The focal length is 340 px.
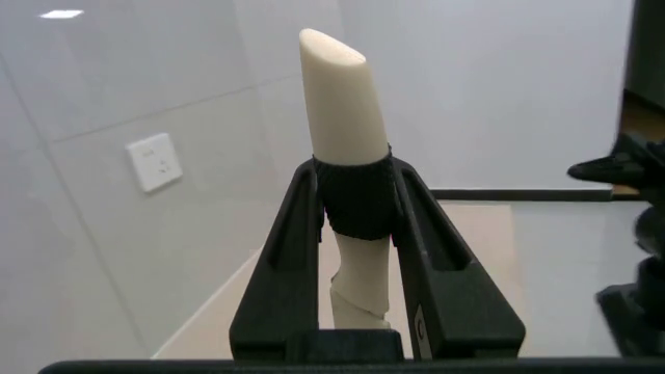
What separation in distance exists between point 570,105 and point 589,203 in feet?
2.380

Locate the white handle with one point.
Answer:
(345,104)

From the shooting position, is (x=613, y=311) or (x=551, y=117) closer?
(x=613, y=311)

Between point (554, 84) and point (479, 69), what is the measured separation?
0.405 m

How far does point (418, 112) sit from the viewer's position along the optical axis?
76.58 inches

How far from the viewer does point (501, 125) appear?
6.321 feet

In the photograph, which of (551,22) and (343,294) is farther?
(551,22)

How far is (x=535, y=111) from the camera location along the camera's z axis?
6.142 ft

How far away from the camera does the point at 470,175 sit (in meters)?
2.072

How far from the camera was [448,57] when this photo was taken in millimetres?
1799

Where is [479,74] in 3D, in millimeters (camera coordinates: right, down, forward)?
(791, -632, 1818)

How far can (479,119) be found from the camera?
6.316ft

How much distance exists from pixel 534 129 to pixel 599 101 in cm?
33.0

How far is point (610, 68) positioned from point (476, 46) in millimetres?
685

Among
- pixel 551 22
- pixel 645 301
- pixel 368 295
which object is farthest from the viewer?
pixel 551 22

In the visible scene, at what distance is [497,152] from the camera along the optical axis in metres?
1.995

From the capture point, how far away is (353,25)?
5.865 ft

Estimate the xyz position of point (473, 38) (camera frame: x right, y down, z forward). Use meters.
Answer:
(0.729, -0.790, 1.747)
